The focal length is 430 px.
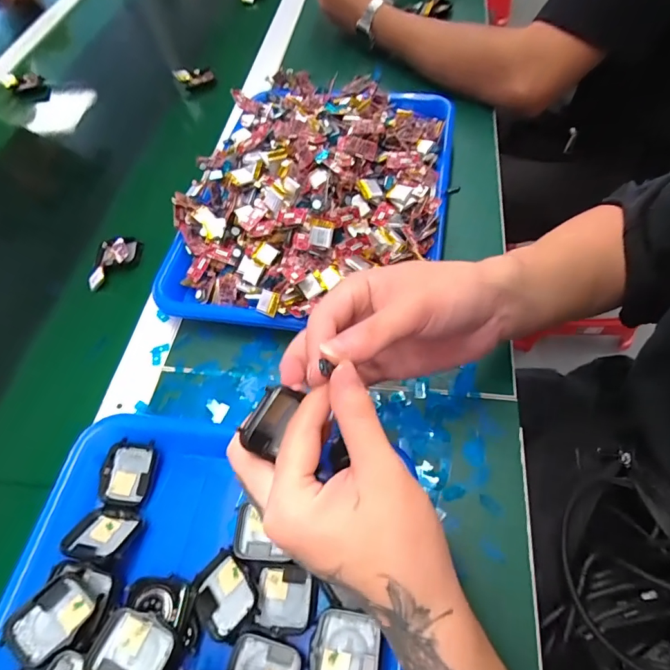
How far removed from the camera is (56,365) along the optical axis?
1.370 feet

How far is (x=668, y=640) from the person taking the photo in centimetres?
30.8

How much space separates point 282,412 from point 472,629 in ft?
0.440

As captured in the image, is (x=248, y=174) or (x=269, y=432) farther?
(x=248, y=174)

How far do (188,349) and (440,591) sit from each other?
287mm

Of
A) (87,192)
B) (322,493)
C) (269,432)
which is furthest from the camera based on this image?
(87,192)

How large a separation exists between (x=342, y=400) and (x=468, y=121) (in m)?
0.490

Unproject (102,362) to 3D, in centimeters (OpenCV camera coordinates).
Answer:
(-21.8, 2.6, 41.8)

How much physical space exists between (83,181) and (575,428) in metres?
1.163

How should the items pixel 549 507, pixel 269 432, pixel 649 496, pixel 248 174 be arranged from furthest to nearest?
pixel 248 174, pixel 549 507, pixel 649 496, pixel 269 432

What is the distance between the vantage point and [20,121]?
1.075 m

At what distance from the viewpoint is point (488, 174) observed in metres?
0.613

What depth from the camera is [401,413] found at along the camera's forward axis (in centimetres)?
34.2

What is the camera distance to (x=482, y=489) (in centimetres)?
30.4

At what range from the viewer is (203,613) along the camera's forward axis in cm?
27.9

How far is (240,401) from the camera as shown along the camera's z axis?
36.0 cm

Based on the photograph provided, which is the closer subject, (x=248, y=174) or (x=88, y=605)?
(x=88, y=605)

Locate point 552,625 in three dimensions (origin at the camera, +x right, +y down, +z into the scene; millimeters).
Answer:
(152, 203, 296)

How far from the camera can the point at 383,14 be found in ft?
1.806

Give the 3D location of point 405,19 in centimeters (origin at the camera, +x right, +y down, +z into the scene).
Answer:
(9.1, -40.2, 53.8)

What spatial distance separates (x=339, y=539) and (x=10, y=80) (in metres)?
0.806

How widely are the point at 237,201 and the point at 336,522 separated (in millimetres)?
316

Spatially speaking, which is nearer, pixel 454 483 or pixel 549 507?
pixel 454 483
